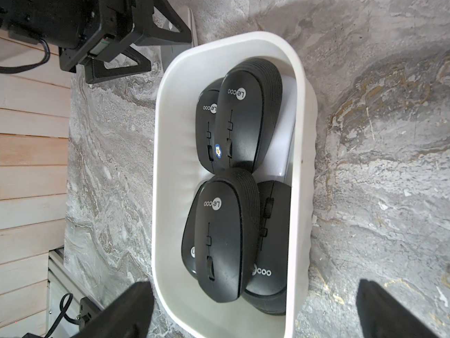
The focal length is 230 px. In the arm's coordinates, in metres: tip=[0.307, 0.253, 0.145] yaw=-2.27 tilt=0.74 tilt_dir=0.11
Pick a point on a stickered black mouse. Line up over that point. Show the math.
Stickered black mouse: pixel (264, 294)
Spot straight below the gripper: (340, 225)
Gap right in the picture ≈ -0.043 m
Gap up in the picture ≈ -0.044 m
Picture right, in the arm's axes = (cos(yaw), sin(yaw)) = (cos(-2.27), sin(-2.27)) = (-0.644, -0.765)
Picture up, in the arm's axes = (-sin(yaw), cos(yaw)) = (0.765, -0.644)
Move = gap right · picture right + gap up · picture up = -0.043 · (-0.644, -0.765) + (-0.044) · (0.765, -0.644) = (-0.006, 0.061) m
Goal = tip + move = (0.307, 0.253) + (-0.006, 0.061) = (0.301, 0.314) m
Distance to move = √((-0.006)² + 0.061²) = 0.061 m
Lined up before moving (within 0.02 m)? 0.061 ≥ 0.02, so no
